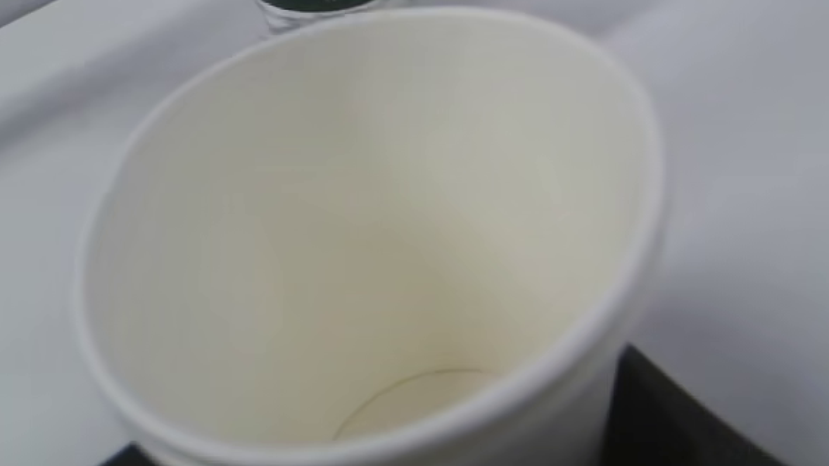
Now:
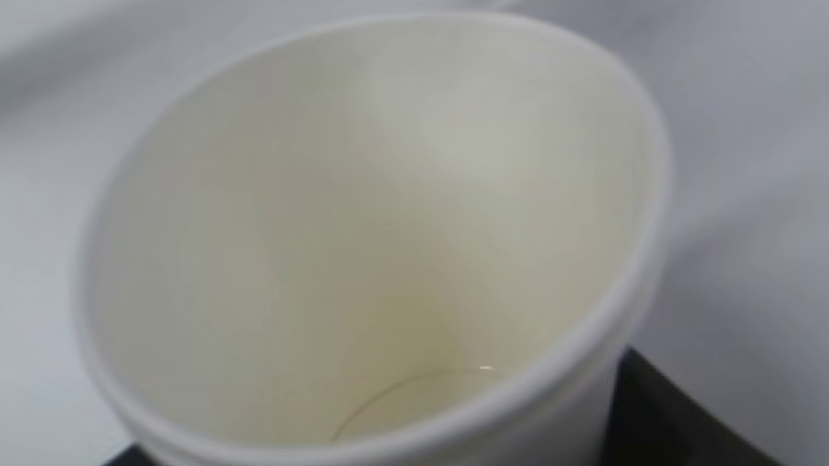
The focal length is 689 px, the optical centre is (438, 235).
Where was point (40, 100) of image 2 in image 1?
out of view
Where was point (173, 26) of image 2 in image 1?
[96, 88]
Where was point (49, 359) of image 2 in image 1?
[1, 328]
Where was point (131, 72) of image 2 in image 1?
[59, 126]
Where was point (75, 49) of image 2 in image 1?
[6, 119]
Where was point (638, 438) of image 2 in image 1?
on the gripper
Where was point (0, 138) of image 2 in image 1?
out of view
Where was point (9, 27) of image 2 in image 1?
out of view
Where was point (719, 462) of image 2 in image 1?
on the gripper
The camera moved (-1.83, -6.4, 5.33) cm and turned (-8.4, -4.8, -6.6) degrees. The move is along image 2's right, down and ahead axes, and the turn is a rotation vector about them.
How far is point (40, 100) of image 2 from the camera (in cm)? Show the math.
Match in image 1: out of view, so can't triangulate
Depth ≈ 36.8 cm
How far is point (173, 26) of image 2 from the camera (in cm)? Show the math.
Match in image 1: (96, 88)
Lens distortion: small
With the camera's turn undone = (96, 88) rotated by (8.4, 4.8, 6.6) degrees = (176, -50)
Parallax in y = -50 − 26 = -76 px
Pixels from centre = -50 − 235 = -285 px
Depth = (focal length × move down − pixels from centre × move ahead) / parallax = (689 × (-6.4) − (-285) × 5.33) / (-76) = (-4409.6 − (-1519.05)) / (-76) = -2890.55 / (-76) = 38.0 cm
